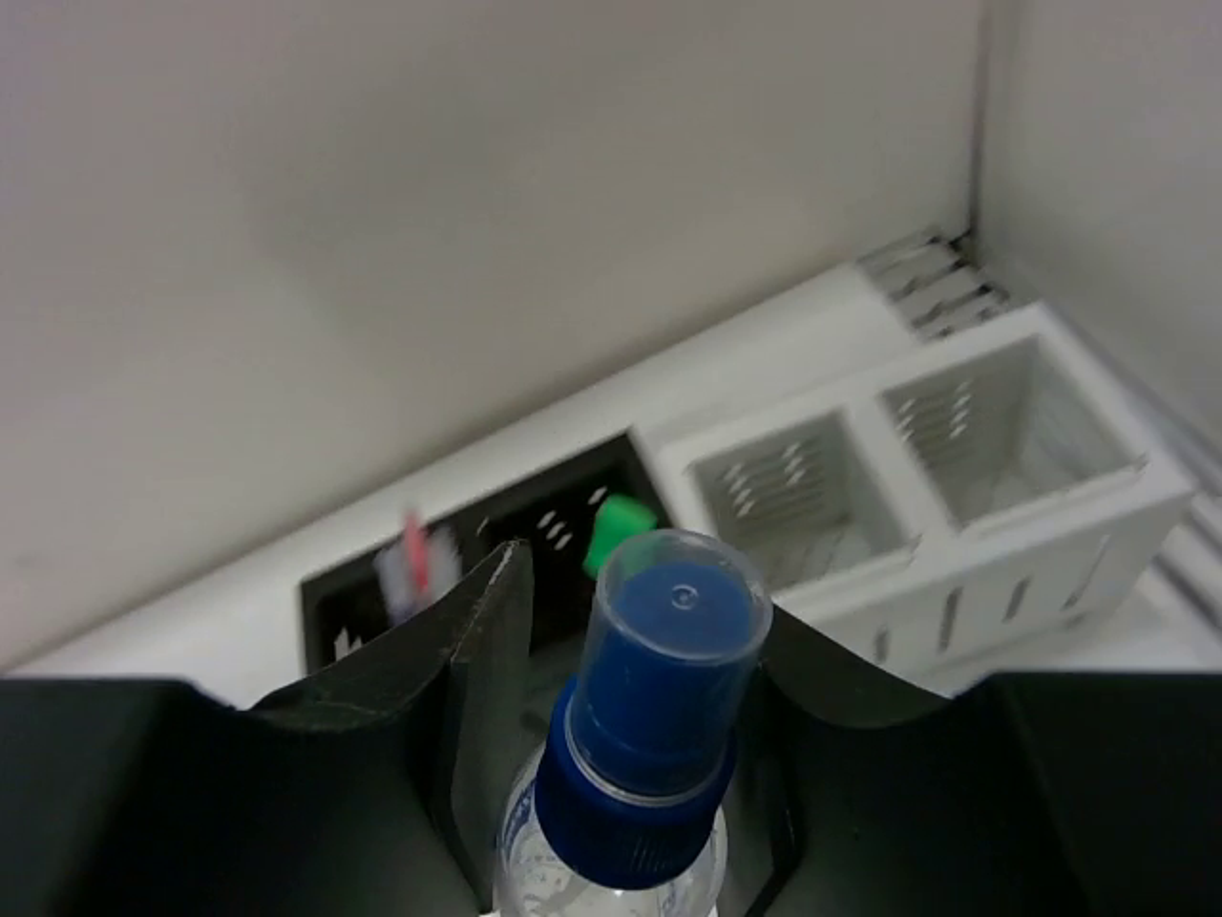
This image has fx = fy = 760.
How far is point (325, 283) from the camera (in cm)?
43.1
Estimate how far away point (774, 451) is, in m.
0.352
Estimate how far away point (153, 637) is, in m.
0.556
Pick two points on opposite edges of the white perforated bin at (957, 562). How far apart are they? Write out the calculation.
Real size: about 14.2 cm
Edges: (882, 368), (983, 648)
Size in pixels = sqrt((983 - 882)^2 + (648 - 368)^2) = 298 px
